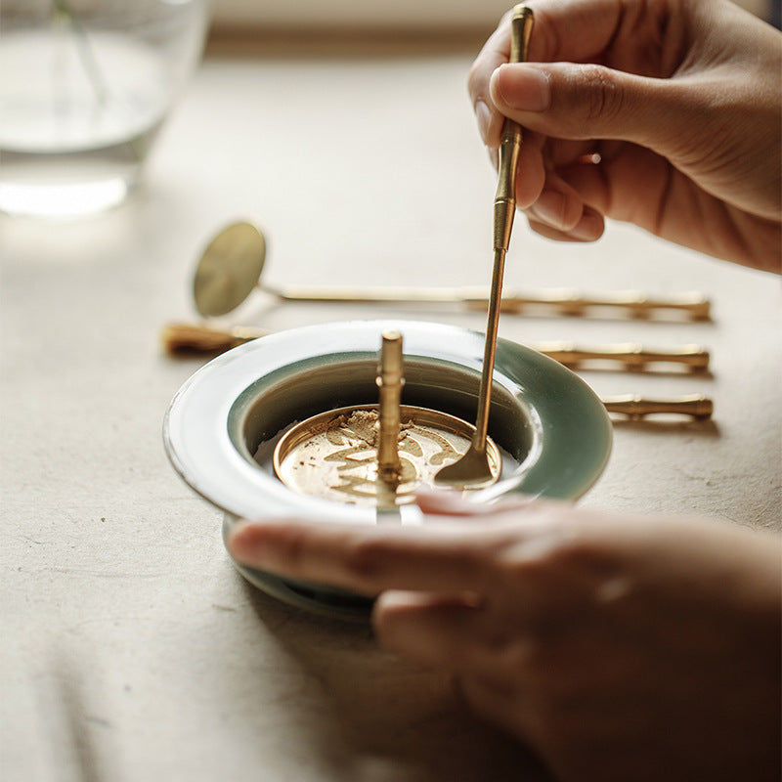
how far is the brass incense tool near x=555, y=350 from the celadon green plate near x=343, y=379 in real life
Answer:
9.9 centimetres
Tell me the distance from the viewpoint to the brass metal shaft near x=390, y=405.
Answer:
37.5 centimetres
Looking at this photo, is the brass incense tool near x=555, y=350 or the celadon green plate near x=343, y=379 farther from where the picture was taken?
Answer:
The brass incense tool
